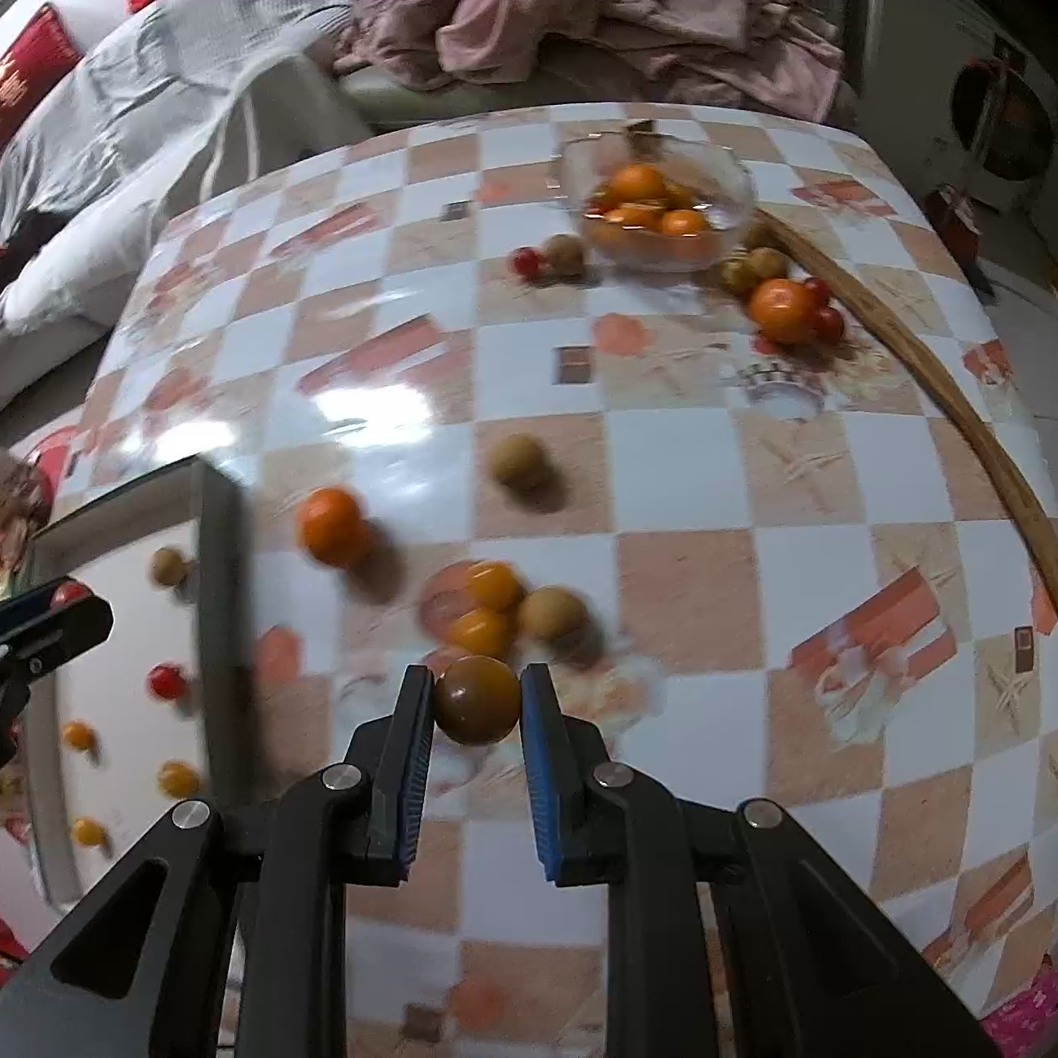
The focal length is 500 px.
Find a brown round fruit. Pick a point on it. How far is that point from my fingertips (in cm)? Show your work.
Where the fingertips would meet: at (477, 693), depth ≈ 12.9 cm
Brown round fruit: at (478, 696), depth ≈ 11.5 cm
Ahead = object depth - fingertip depth = 11.5 - 12.9 = -1.4 cm
Right of the fingertips ≈ 0.0 cm
Down from the fingertips ≈ -0.3 cm
Straight-line distance = sqrt(ahead^2 + right^2 + down^2) = sqrt((-1.4)^2 + 0.0^2 + (-0.3)^2) = 1.4 cm
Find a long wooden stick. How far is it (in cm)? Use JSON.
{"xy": [867, 306], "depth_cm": 20.3}
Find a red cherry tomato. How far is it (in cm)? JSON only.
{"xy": [813, 284], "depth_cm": 20.4}
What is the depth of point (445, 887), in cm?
19.1
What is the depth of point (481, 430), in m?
0.249
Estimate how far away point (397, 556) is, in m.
0.240
